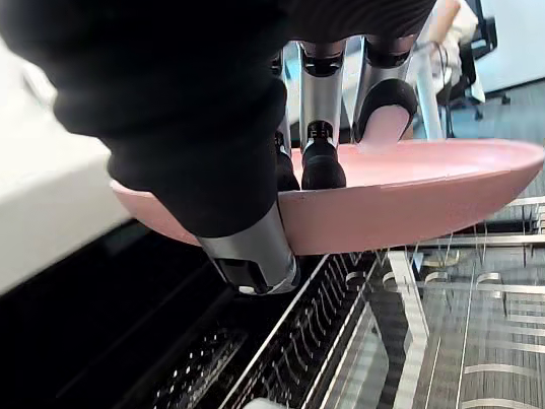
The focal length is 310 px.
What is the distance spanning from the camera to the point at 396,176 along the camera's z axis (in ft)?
0.66

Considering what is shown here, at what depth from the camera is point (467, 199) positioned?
89 mm

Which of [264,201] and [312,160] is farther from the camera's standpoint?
[312,160]

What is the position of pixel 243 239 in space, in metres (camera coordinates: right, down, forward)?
(-0.007, 0.009, 0.077)

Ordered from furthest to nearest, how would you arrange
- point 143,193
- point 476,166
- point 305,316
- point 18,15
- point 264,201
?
point 305,316, point 476,166, point 143,193, point 264,201, point 18,15

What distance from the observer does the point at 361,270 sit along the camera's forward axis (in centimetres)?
57.1

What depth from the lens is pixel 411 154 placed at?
0.21 metres

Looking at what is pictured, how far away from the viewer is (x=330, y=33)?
81mm

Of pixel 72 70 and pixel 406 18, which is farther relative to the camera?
pixel 406 18

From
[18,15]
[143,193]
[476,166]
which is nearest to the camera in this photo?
[18,15]

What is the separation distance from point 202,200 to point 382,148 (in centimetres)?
11.2

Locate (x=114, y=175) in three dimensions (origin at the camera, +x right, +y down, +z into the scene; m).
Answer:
(-0.032, -0.006, 0.062)

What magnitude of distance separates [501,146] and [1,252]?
30.7cm

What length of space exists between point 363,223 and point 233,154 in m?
0.05

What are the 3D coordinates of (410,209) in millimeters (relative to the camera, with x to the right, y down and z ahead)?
(40, 2, 89)

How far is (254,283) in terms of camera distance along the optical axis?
0.305 feet

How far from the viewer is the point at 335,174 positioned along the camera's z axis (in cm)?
13.4

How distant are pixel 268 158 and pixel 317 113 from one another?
3.45 inches

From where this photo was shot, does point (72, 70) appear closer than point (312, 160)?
Yes

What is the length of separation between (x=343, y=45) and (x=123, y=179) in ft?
0.32

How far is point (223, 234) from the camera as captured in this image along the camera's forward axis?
74 millimetres

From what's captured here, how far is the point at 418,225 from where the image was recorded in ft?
0.30

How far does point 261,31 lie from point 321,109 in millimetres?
98
